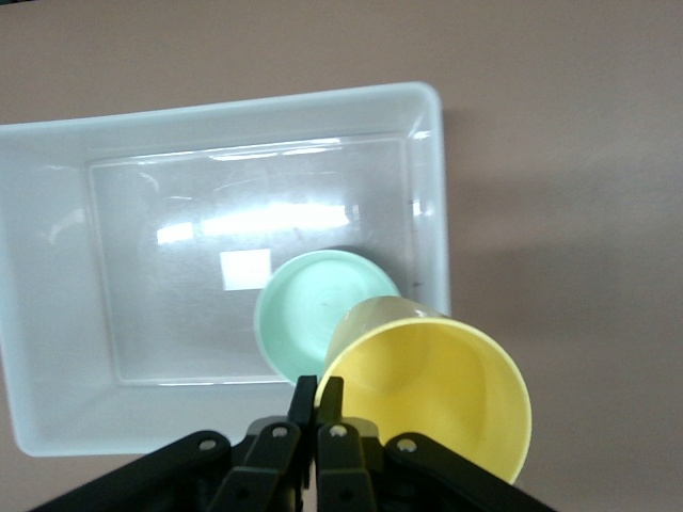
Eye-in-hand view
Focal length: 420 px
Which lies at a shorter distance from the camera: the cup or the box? The nearer one is the cup.
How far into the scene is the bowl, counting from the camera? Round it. 15 in, roughly.
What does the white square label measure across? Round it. The white square label: about 2 in.
